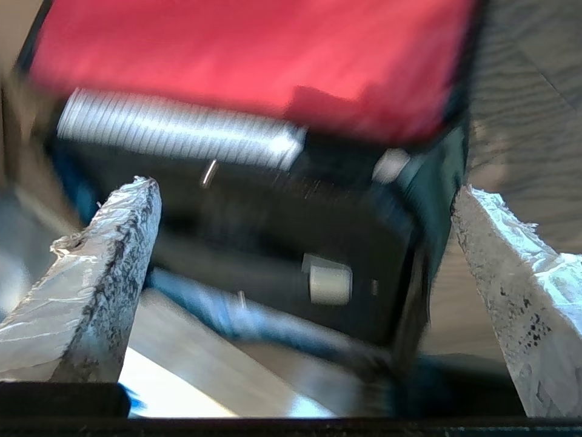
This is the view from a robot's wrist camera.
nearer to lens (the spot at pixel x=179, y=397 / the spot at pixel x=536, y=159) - The spot at pixel x=536, y=159.
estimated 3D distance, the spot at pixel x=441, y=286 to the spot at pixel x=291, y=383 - 0.51 m.
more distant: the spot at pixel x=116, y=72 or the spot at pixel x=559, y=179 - The spot at pixel x=559, y=179.
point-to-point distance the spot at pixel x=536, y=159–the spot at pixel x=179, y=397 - 1.28 m.
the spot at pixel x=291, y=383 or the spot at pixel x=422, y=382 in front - The spot at pixel x=422, y=382.
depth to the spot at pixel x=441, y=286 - 0.46 m.
